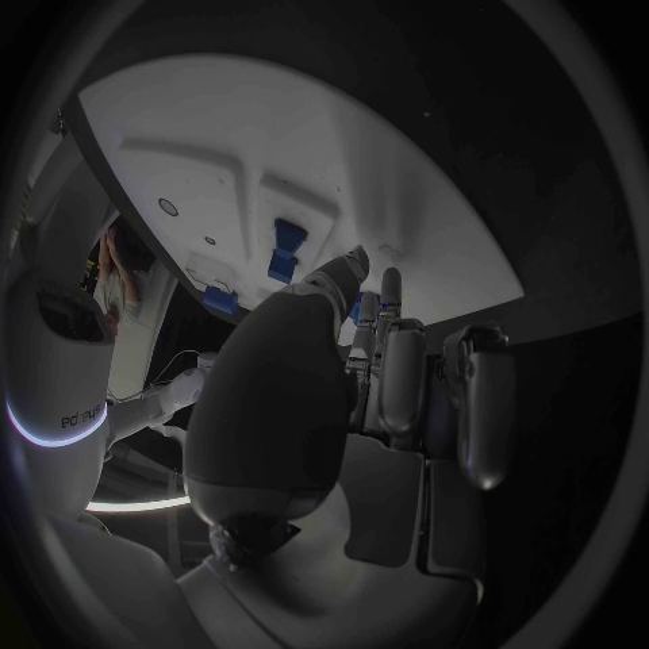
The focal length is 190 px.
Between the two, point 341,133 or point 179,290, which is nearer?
point 341,133

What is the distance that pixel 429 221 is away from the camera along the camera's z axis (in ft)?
0.32

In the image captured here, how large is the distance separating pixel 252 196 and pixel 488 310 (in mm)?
228

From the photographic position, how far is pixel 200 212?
0.13 m

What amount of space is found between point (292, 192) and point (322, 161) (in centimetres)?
2.6

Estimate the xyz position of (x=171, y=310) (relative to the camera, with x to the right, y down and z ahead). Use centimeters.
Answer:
(-134.2, -10.6, 124.9)

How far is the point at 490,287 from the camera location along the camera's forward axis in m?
0.12

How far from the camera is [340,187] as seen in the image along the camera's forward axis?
9.7 cm

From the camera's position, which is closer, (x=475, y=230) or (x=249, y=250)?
(x=475, y=230)

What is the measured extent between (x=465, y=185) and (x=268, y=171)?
4.42 inches

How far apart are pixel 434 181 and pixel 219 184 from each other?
5.11 inches

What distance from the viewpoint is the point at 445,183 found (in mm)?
74

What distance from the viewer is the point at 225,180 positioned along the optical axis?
0.310ft

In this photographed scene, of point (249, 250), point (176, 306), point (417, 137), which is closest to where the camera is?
point (417, 137)

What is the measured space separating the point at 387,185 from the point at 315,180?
41 mm

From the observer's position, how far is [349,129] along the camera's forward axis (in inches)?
2.63

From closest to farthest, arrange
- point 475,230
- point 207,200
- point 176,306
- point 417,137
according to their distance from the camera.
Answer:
point 417,137
point 475,230
point 207,200
point 176,306

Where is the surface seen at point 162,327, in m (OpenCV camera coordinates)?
(-1.408, 0.014, 1.211)

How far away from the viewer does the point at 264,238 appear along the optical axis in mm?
142

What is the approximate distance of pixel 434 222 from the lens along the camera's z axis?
3.82 inches

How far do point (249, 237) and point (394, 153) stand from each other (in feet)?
0.45

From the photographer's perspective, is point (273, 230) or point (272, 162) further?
point (273, 230)

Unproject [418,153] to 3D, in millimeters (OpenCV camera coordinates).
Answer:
(43, -65, 67)
